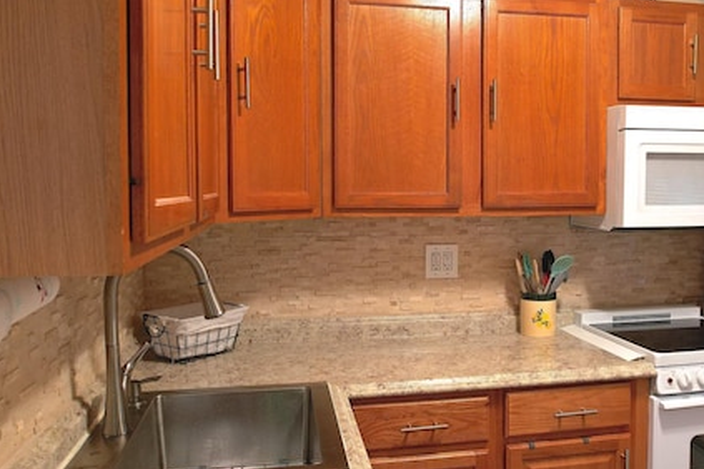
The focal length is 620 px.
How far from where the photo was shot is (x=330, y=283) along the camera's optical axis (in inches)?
89.6

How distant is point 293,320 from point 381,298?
0.33 metres

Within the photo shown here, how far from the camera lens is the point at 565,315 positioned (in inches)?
91.6

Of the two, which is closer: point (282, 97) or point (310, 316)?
point (282, 97)

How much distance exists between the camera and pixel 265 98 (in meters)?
1.83

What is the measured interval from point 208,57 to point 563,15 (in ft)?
4.43

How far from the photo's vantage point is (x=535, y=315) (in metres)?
2.18

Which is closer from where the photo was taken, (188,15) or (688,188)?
(188,15)

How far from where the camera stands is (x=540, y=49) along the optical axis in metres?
1.98

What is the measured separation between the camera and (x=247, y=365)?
1.95 metres

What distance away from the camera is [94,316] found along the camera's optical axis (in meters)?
1.65

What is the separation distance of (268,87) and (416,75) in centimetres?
47

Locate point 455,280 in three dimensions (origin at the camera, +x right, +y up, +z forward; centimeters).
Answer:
(39, -17, 232)

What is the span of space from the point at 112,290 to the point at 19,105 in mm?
732

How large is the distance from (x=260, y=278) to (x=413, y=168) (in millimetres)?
696

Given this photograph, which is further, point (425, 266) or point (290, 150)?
point (425, 266)

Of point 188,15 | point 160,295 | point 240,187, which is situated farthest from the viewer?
point 160,295

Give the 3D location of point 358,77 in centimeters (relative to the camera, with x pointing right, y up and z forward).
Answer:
(2, 50, 194)

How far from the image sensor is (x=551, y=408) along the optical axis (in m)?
1.79

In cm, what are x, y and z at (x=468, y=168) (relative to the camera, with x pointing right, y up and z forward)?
(39, 22, 200)

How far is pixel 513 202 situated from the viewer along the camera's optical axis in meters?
2.01

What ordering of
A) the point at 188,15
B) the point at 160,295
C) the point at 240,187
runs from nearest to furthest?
the point at 188,15, the point at 240,187, the point at 160,295

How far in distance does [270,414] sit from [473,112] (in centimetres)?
111
